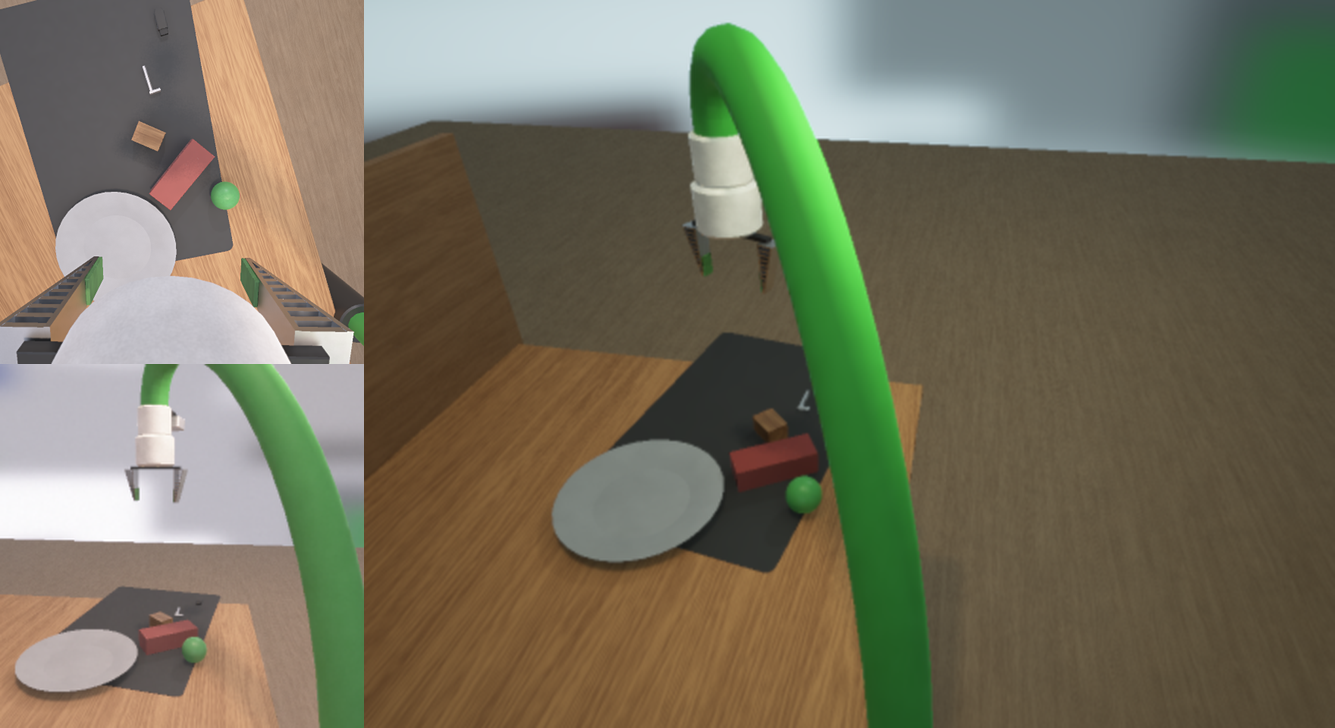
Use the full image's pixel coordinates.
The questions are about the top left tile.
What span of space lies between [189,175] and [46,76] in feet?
1.04

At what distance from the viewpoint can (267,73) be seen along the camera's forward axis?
1.17 metres

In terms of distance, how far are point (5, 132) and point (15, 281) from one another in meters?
0.31

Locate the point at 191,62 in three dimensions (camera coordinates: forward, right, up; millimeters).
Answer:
(446, 16, 215)

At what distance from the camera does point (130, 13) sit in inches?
16.83

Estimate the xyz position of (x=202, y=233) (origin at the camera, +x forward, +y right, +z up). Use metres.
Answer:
(0.502, 0.040, -0.105)

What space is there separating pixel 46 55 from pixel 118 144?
0.661 feet

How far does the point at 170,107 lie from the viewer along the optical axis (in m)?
0.46

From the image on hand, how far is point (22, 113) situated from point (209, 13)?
1.255 ft

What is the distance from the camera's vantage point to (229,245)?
1.670ft

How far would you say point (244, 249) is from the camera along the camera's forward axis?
0.51m

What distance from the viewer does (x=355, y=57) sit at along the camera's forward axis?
46.30 inches

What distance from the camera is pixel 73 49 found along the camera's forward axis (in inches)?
17.01

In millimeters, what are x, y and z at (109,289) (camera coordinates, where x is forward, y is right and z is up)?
(501, -149, -221)

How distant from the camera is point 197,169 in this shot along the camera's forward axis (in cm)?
44.0

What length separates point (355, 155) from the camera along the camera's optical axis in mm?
1252

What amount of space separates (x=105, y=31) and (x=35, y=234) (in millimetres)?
410
